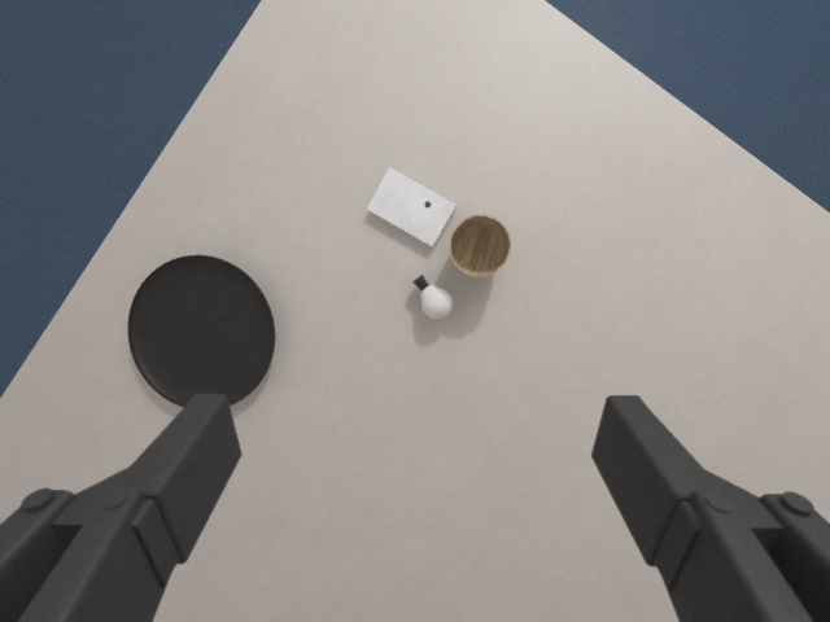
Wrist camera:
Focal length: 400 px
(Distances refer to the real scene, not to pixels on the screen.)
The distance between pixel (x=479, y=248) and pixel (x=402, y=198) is 89 mm.
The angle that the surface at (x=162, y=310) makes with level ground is 0 deg.
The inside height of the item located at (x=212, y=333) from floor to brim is 11 mm.
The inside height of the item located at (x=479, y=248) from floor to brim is 39 mm.
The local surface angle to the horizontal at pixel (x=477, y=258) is 0 deg.
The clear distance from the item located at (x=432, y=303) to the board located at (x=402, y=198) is 28 mm.
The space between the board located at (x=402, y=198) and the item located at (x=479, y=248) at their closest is 16 mm.
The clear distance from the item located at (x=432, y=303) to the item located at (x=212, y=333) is 148 mm.
